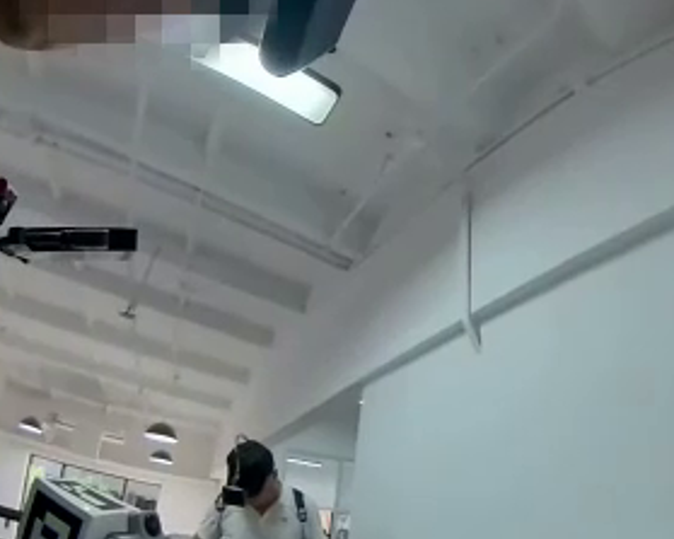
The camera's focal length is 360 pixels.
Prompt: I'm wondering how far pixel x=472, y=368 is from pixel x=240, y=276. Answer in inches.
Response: 114.2

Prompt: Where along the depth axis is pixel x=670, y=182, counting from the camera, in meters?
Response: 0.838

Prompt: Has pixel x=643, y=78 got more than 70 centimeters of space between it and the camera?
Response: yes

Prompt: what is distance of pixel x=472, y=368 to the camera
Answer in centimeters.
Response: 133.5

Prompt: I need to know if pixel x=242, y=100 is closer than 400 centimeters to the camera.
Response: yes

